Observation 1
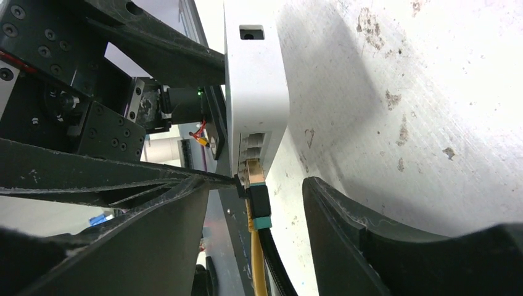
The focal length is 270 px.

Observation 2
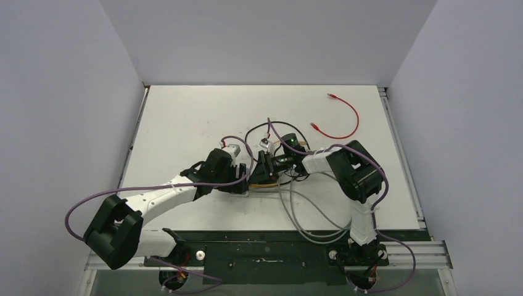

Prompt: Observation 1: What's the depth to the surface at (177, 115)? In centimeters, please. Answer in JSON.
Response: {"answer_cm": 43.6}

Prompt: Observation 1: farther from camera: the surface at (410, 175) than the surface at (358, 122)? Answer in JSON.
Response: {"answer": false}

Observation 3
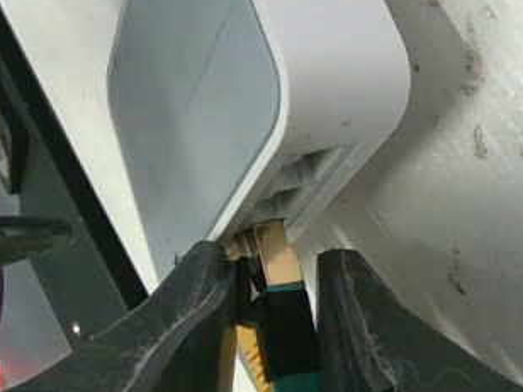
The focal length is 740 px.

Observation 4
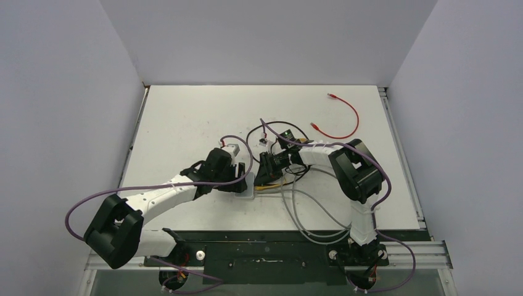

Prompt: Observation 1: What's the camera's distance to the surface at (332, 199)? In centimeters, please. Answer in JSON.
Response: {"answer_cm": 10.3}

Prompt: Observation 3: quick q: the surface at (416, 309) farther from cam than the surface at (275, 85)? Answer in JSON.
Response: {"answer": true}

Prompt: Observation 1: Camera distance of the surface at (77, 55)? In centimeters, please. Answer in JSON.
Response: {"answer_cm": 14.9}

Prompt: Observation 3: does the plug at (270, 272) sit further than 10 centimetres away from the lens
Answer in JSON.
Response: {"answer": true}

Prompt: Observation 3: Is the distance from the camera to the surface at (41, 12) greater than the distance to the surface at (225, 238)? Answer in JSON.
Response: {"answer": true}

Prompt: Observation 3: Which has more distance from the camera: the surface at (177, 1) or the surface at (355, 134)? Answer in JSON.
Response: {"answer": "surface at (177, 1)"}

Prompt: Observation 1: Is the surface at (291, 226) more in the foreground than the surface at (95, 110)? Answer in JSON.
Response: {"answer": false}

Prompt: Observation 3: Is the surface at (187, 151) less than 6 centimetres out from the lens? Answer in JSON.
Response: {"answer": false}

